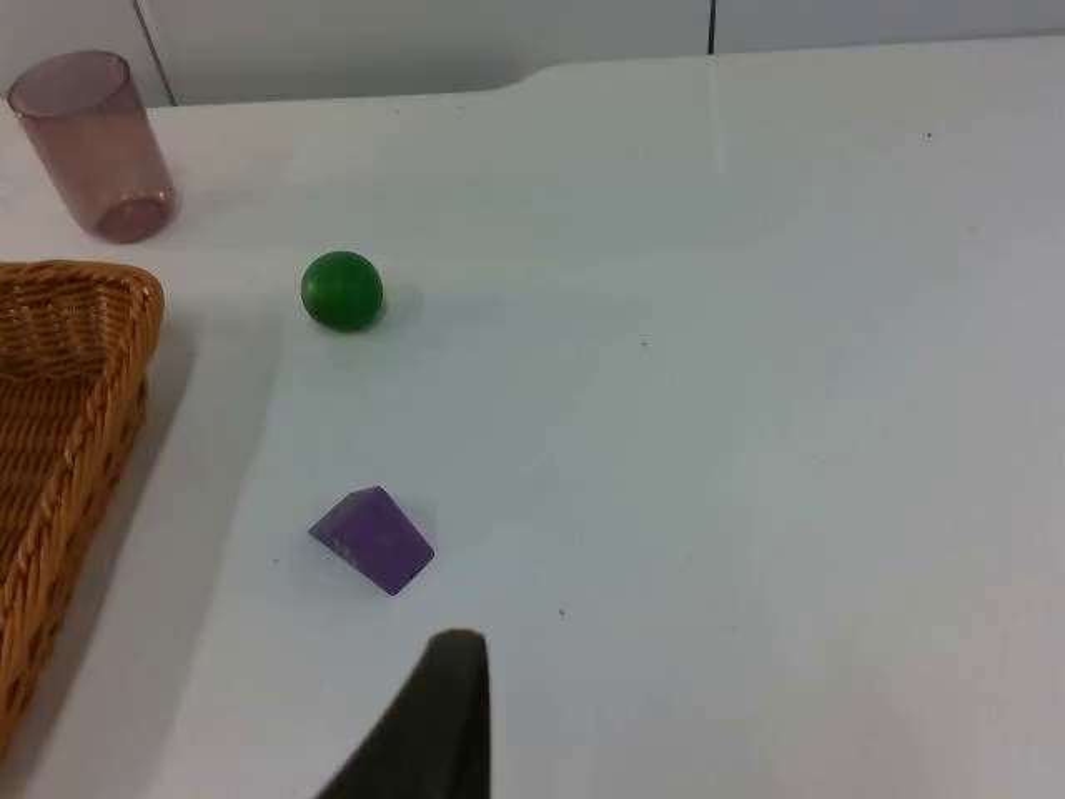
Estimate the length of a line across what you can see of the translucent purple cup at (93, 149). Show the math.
Physical span ~ 6.6 cm
Edges: (50, 174), (147, 120)
Span in pixels = sqrt((147 - 50)**2 + (174 - 120)**2) = 111 px
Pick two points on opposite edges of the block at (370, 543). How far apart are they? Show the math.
Physical span ~ 3.2 cm
Edges: (352, 563), (402, 512)
Span in pixels = sqrt((402 - 352)**2 + (563 - 512)**2) = 71 px
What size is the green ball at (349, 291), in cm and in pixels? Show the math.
Physical span ~ 4.4 cm
Edges: (302, 291), (381, 291)
Span in pixels = 381 - 302 = 79 px
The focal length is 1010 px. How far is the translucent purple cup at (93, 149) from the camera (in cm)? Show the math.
Distance = focal length * physical span / span in pixels = 1010 * 6.6 / 111 = 60.1 cm
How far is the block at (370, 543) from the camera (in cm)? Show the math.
Distance = focal length * physical span / span in pixels = 1010 * 3.2 / 71 = 45.5 cm
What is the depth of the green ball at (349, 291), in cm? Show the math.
Distance = focal length * physical span / span in pixels = 1010 * 4.4 / 79 = 56.3 cm
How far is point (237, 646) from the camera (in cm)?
44.6
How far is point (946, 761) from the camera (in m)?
0.391
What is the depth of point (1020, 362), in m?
0.522
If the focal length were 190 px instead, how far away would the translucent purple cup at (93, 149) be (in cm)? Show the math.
Distance = focal length * physical span / span in pixels = 190 * 6.6 / 111 = 11.3 cm
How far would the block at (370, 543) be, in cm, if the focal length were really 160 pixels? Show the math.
Distance = focal length * physical span / span in pixels = 160 * 3.2 / 71 = 7.2 cm
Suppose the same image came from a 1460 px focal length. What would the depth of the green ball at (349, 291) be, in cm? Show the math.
Distance = focal length * physical span / span in pixels = 1460 * 4.4 / 79 = 81.3 cm
